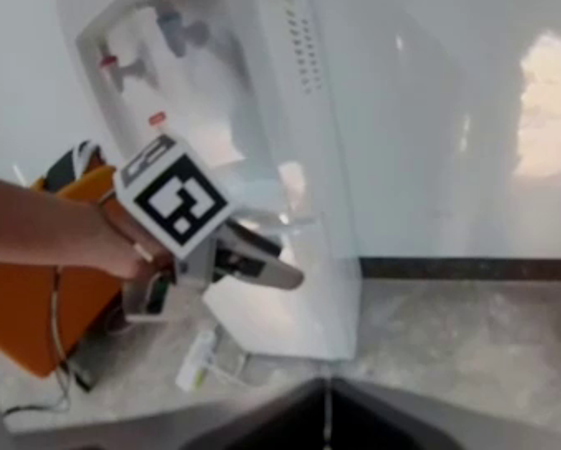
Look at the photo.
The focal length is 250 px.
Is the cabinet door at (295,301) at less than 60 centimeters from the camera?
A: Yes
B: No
A
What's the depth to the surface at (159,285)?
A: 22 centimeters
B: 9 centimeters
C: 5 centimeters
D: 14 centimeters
A
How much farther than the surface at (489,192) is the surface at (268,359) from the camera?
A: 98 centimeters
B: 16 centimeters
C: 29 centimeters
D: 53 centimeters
B
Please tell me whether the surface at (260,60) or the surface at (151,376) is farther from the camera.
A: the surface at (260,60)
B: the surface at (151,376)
B
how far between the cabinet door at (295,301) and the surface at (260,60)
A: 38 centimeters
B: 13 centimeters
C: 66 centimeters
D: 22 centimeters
A
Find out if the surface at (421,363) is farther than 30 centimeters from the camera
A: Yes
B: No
A
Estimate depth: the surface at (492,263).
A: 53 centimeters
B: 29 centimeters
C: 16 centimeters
A
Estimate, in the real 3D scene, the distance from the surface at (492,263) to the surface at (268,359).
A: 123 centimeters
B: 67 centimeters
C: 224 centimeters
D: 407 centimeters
B
